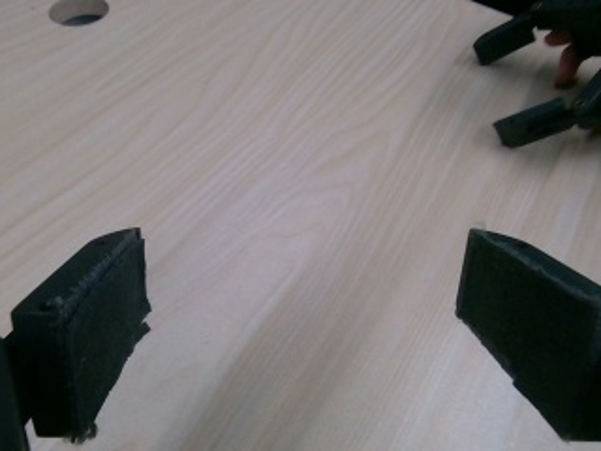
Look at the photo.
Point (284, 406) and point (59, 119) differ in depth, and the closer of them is point (284, 406).
